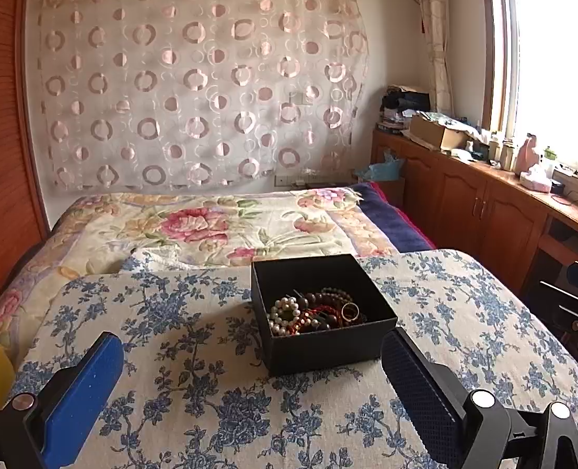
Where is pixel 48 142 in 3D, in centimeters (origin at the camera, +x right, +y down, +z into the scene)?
(-161.1, -64.7, 166.9)

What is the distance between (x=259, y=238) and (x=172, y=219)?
388mm

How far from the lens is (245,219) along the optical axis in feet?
4.21

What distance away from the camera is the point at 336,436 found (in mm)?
235

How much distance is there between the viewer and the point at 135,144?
6.189 feet

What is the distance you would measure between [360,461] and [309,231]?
1.03 m

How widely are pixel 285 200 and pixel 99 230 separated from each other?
2.667 feet

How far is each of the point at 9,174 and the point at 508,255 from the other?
209.6cm

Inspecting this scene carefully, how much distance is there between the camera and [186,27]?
1.65m

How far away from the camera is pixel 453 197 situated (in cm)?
160.6

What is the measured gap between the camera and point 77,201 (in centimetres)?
125.7

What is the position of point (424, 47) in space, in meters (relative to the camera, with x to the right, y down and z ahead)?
(1.067, -1.410, 1.987)

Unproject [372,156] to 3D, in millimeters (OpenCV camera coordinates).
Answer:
(646, -588, 2348)

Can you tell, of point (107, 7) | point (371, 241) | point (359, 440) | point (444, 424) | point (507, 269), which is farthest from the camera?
point (107, 7)

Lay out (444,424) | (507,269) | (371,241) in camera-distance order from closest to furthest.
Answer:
(444,424), (371,241), (507,269)

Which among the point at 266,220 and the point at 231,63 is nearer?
the point at 266,220

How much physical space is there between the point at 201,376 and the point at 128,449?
106mm

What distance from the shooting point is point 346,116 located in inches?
85.55

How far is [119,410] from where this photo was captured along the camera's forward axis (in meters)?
0.23

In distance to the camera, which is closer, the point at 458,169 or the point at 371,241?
the point at 371,241

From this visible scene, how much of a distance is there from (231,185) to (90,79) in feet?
4.05

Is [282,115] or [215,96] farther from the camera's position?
[282,115]

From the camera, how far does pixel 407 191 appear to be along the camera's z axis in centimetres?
199.6
